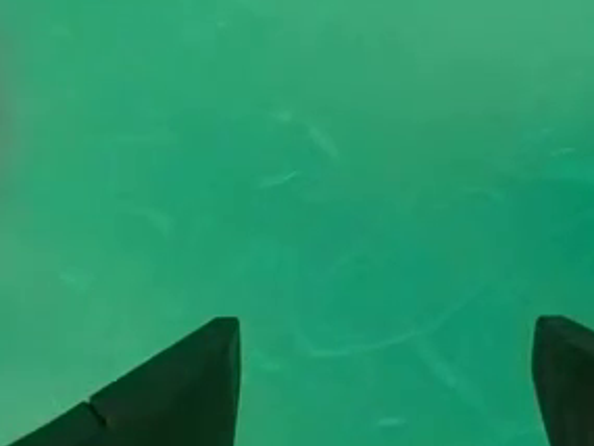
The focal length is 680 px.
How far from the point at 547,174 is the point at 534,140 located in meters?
0.01

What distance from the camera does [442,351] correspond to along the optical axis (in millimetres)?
231

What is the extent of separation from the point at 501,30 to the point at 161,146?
0.459 feet

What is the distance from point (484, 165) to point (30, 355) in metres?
0.23

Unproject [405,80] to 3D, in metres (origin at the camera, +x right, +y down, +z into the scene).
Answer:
(0.037, -0.048, 0.227)

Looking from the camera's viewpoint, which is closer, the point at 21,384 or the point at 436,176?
the point at 436,176

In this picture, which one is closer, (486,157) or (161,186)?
(486,157)

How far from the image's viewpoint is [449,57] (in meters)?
0.22

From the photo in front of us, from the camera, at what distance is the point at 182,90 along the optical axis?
0.882ft

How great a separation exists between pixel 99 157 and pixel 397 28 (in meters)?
0.14

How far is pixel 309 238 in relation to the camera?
9.84 inches

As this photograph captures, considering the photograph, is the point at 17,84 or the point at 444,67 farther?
the point at 17,84

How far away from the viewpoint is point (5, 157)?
0.32 m

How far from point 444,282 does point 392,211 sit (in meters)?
0.03

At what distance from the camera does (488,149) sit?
8.51 inches

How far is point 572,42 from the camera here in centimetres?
20.1

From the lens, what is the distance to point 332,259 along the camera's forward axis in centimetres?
24.6

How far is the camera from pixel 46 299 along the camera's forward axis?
31.6 cm

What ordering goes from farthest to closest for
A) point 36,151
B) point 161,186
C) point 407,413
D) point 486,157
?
point 36,151 → point 161,186 → point 407,413 → point 486,157

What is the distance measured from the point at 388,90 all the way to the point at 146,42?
10.6cm

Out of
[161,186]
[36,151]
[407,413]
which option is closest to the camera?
[407,413]

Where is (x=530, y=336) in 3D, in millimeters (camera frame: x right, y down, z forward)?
(76, 37, 216)

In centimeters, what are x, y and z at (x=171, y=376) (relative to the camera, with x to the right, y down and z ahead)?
(-1.5, 1.9, 8.2)
